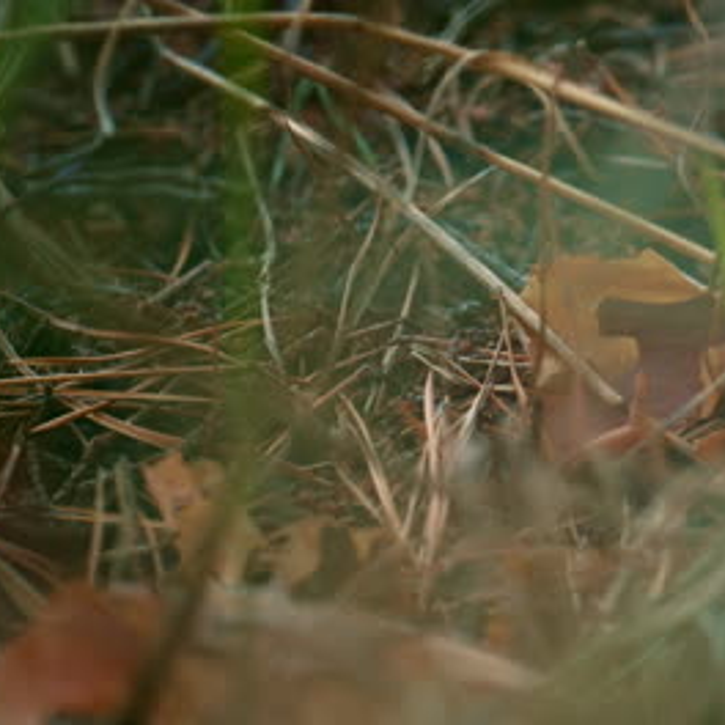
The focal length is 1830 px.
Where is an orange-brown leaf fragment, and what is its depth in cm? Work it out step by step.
Pixel: (624, 341)
Edge pixels: (539, 399), (701, 289)
Size in pixels = √((701 − 539)² + (399 − 289)²) = 196 px
Real size ≈ 4.2 cm
Distance = focal length × real size / size in pixels = 1830 × 4.2 / 196 = 39.2 cm
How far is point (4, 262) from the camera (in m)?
0.479
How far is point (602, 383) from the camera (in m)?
0.390
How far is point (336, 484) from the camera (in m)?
0.396
